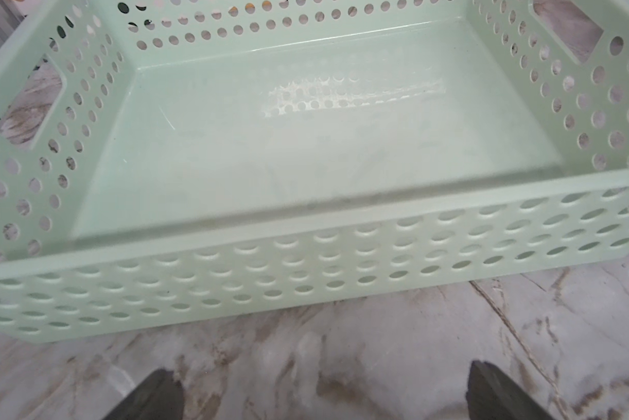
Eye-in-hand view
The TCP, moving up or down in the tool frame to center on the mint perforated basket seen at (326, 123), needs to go 1.1 centimetres up.
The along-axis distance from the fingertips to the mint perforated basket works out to 17.8 centimetres.
